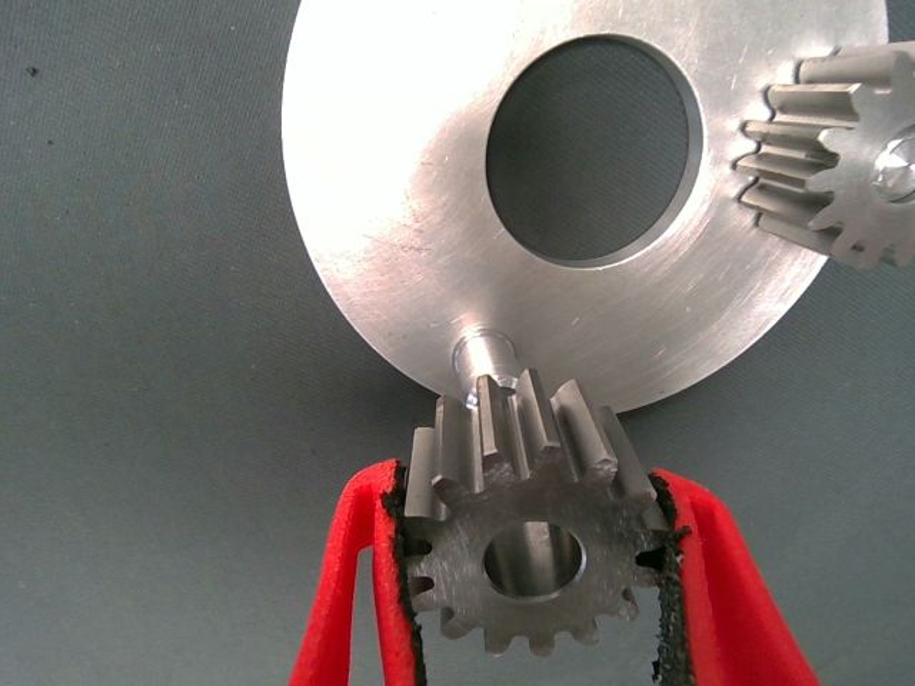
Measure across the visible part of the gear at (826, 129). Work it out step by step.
True size ~ 3.9 cm
Endpoints: (826, 57), (826, 253)
Apparent size = 253 - 57 = 196 px
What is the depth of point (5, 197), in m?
0.12
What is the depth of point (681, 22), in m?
0.11
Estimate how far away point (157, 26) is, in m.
0.11
